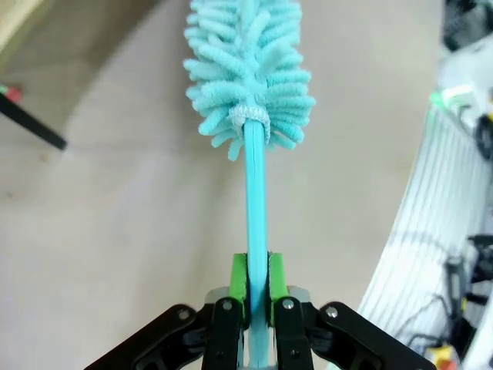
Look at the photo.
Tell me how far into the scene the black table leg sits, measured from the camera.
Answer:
223 mm.
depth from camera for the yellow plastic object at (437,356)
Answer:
475 mm.
